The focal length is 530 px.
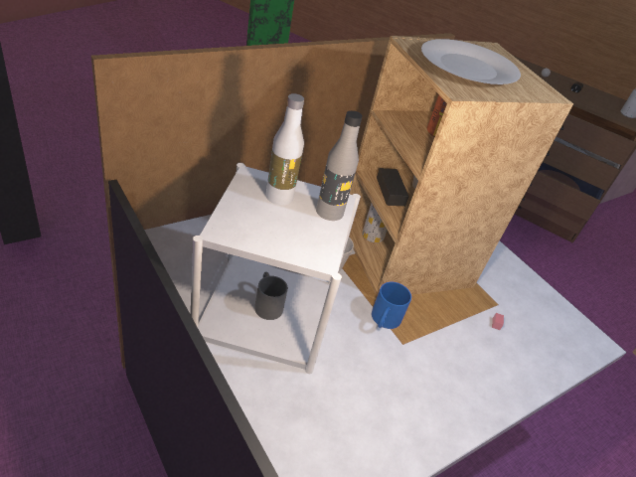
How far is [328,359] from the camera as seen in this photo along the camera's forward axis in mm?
1216

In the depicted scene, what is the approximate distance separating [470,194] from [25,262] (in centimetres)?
173.9

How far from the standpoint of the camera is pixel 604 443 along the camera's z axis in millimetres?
1949

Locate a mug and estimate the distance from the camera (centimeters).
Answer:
[390, 311], 127.7 centimeters

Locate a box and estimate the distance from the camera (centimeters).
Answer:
[392, 187], 137.0 centimeters

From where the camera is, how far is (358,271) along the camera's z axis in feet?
4.758

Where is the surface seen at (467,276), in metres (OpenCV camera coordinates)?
(0.404, 0.103, 1.442)

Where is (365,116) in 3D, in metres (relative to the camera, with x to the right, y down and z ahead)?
(0.147, -0.379, 1.660)

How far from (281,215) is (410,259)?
39.1cm

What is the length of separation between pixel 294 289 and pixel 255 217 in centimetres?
31.9

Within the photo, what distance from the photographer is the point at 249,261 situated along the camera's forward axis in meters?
1.380

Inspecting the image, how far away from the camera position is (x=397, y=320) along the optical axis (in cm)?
130.0

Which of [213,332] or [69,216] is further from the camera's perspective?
[69,216]

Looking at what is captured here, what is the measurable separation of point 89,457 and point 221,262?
75.3cm

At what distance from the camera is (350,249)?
1411 millimetres

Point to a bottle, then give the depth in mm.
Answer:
(286, 154), 1035 mm

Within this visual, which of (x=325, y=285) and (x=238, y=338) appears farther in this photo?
(x=325, y=285)

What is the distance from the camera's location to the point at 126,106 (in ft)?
3.983

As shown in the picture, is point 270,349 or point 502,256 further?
point 502,256

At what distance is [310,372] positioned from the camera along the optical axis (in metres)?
1.173
